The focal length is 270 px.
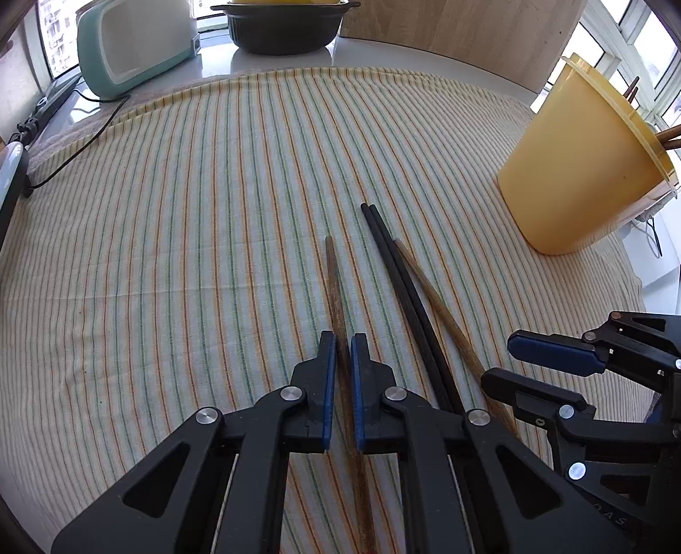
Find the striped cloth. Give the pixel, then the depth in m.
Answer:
(186, 236), 0.136 m

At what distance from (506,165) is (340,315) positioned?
0.190 m

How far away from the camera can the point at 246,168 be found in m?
0.161

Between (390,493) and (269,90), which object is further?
(269,90)

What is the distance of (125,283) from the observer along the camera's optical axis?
118 mm

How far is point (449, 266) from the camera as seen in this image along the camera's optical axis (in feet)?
0.518

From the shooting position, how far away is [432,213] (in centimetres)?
17.2

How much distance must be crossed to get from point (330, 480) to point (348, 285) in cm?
10.1

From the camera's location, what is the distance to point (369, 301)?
0.461 feet

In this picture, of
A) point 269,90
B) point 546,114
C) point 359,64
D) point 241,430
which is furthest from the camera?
point 359,64

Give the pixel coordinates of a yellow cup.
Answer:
[573, 169]

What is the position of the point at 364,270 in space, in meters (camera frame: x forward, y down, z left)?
(0.147, -0.004, -0.013)

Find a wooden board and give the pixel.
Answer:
(463, 33)

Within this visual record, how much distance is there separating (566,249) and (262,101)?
291 mm

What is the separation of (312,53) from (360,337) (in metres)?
0.353

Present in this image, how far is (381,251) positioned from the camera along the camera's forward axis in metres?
0.150

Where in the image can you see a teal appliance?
(133,46)

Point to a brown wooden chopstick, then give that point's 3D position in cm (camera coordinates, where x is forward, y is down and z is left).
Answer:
(334, 280), at (14.0, 0.2, 0.3)

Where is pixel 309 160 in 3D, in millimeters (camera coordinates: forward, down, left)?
(172, -79, 21)

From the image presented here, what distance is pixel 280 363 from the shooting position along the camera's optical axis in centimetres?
12.1

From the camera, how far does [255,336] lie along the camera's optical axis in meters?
0.123

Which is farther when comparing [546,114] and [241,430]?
[546,114]
